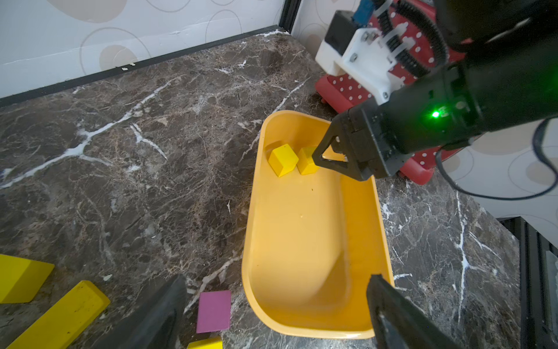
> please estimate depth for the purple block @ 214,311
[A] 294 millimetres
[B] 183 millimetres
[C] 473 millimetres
B
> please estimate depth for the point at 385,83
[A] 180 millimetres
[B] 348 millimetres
A
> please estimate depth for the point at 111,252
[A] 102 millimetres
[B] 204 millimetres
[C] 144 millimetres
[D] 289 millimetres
B
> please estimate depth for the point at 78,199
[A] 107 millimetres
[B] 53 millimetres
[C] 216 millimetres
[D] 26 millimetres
C
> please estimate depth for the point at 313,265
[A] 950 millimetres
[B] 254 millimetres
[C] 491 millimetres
B
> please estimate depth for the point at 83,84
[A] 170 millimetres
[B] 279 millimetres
B
